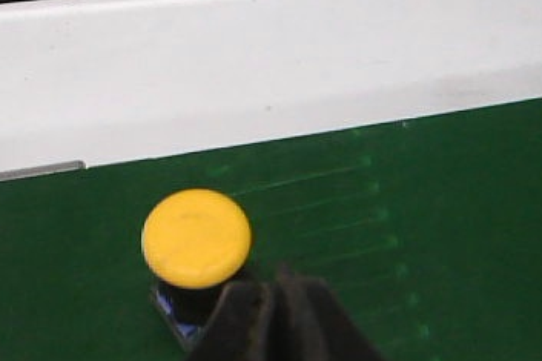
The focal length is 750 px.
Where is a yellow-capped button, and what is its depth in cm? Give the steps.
Pixel: (197, 237)
Endpoints: (142, 238), (251, 238)
Size in the image = 251 - 142 = 109 px
Actual size: about 4.0 cm
Depth = focal length * actual size / size in the image = 750 * 4.0 / 109 = 27.5 cm
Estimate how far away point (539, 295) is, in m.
0.331
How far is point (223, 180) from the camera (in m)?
0.360
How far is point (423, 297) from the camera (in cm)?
33.0
